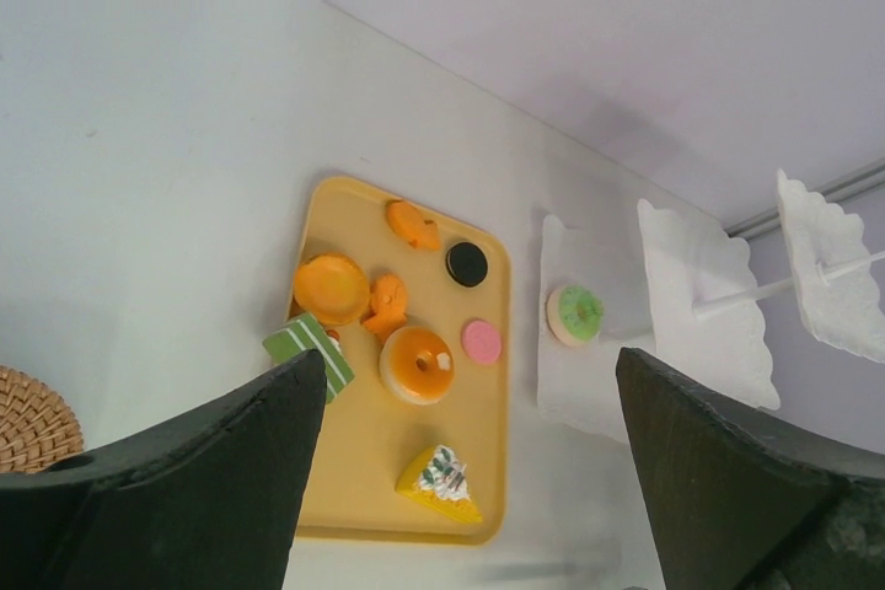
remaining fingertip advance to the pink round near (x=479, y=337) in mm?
223
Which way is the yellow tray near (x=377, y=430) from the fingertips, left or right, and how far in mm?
left: 80
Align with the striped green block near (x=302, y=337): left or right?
left
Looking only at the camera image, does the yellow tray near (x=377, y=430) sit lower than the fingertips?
yes
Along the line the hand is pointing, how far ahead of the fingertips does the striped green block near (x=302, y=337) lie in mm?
144
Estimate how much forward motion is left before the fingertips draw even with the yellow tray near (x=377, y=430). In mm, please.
113
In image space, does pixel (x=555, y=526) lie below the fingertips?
yes
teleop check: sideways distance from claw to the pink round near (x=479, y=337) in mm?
right: 6
